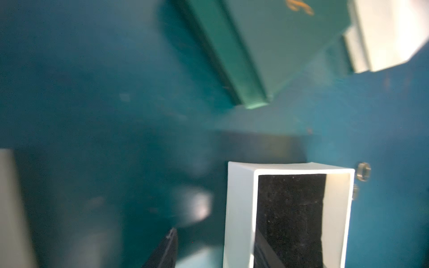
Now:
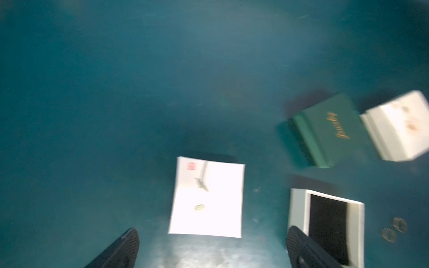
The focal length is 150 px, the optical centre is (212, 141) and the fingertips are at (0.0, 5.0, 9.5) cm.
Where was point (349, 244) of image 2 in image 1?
[324, 240]
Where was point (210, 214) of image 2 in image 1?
out of view
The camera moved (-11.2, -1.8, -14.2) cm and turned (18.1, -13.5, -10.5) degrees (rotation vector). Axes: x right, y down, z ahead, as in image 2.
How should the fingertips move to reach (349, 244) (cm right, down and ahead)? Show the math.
Match in image 1: (324, 240)
Lens distortion: small
Without the rotation = (324, 240) rotated by (-18.1, 13.5, 10.5) degrees = (425, 430)
Disparity in y = 430 - 244 = 186 px
Pixels from centre = 430 - 141 = 289 px
Depth = (focal length × move down - pixels from centre × move ahead) / disparity = (150 × (-1.8) - 289 × (-14.2)) / 186 = (-270 - (-4103.8)) / 186 = 3833.8 / 186 = 20.6 cm
Right of the camera ≈ 18.9 cm
Down from the camera ≈ 13.3 cm
From the fingertips = (right, down, depth) - fingertips = (18.9, 13.3, 20.6) - (0.0, 5.0, 9.5) = (18.9, 8.3, 11.1) cm
Between the fingers? no
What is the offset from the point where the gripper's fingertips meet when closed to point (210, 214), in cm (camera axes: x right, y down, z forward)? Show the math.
Match in image 1: out of view, so can't triangulate
Depth by eye ≈ 18.6 cm
Right of the camera ≈ -0.3 cm
Down from the camera ≈ 8.4 cm
From the fingertips = (right, down, depth) - fingertips = (-0.3, 8.4, 18.6) - (0.0, 5.0, 9.5) = (-0.3, 3.4, 9.1) cm
Between the fingers? no
